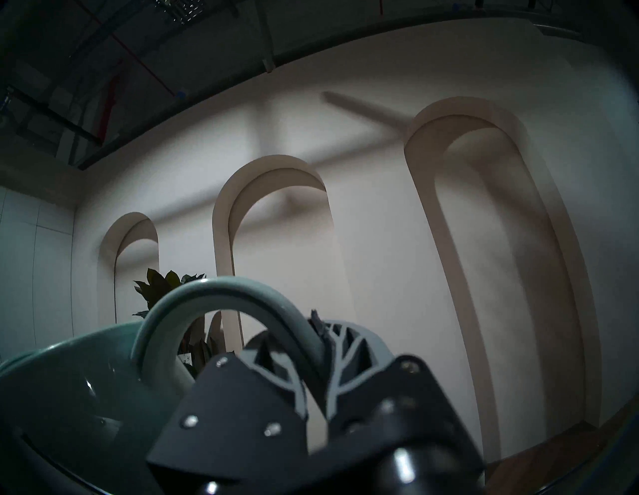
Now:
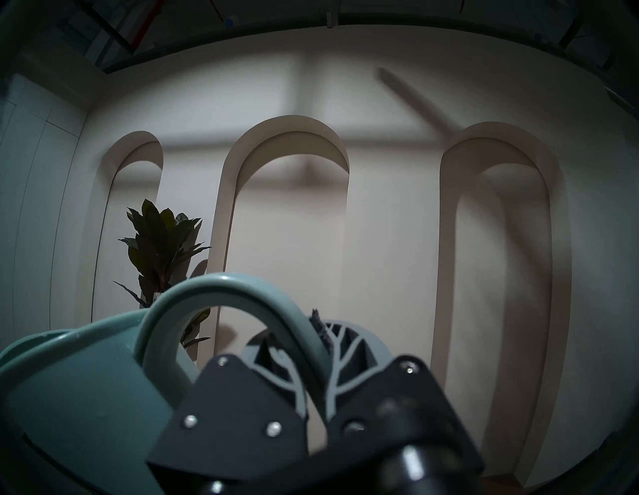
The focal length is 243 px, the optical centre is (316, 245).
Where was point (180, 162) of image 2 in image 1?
[172, 230]
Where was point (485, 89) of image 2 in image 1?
[421, 75]
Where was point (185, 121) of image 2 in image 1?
[167, 193]
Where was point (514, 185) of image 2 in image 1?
[481, 150]
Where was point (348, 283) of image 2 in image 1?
[357, 289]
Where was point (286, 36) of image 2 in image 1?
[235, 92]
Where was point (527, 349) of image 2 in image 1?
[553, 294]
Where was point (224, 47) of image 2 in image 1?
[183, 118]
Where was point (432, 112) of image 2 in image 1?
[381, 113]
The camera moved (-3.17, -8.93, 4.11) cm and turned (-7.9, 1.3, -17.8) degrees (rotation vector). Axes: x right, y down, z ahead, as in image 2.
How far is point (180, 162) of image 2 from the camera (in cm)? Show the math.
Match in image 1: (172, 230)
Lens distortion: too large to triangulate
Estimated depth ≈ 159.0 cm
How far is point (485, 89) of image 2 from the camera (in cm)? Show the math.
Match in image 1: (421, 75)
Lens distortion: too large to triangulate
Estimated depth ≈ 131.0 cm
